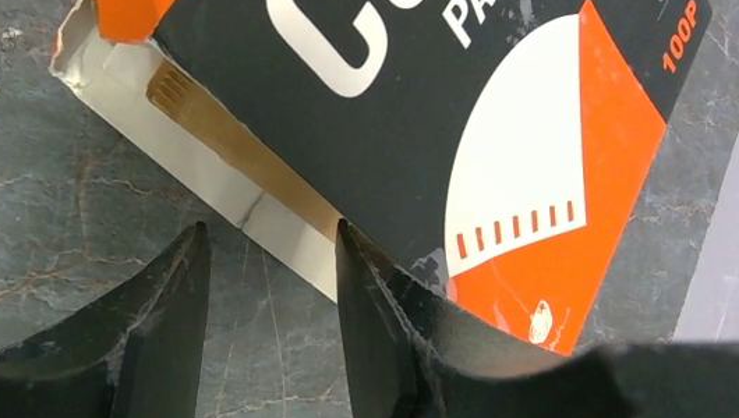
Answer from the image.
Roughly how far is pixel <260, 396> from pixel <218, 252> in the actual scene (cm)?
4.6
How far back from pixel <120, 222> is pixel <731, 277> along the optical axis (cm)?
24.4
What's the depth of pixel <218, 252> in this frame (cm)?
16.0
Give me the range from the camera to pixel <260, 396>. I need it in cm.
17.6
What depth would a depth sensor at the camera report for pixel <46, 312> (cm)?
13.2
